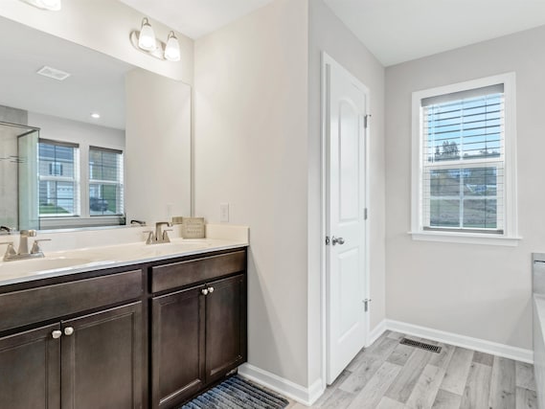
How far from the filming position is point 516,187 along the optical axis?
2457 mm

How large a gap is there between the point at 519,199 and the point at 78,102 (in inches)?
122

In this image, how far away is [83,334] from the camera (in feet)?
4.37

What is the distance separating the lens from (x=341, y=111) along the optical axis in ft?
7.28

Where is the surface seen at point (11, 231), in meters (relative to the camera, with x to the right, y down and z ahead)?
(-1.34, 0.14, 1.57)

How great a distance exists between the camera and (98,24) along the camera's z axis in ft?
6.06

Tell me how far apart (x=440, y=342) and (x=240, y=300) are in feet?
5.91

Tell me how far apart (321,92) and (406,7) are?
0.83m

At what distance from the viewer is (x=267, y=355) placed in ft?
6.70

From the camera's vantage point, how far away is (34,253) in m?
1.58

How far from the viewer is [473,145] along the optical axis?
105 inches

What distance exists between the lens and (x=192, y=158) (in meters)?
2.45

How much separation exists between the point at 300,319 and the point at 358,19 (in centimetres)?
205

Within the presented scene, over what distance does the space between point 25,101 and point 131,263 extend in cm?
106

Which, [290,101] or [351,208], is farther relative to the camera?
[351,208]

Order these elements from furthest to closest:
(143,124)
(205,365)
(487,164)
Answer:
(487,164) → (143,124) → (205,365)

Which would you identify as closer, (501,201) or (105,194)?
(105,194)

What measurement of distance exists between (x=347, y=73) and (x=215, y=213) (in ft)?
4.52

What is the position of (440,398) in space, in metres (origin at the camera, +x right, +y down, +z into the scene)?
(1.00, 1.16, 1.94)

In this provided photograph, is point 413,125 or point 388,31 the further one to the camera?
point 413,125

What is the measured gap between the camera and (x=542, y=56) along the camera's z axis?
2.38 m

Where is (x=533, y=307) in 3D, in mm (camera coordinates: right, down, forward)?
(1841, 730, 2333)

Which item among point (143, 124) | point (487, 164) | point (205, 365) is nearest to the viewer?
point (205, 365)
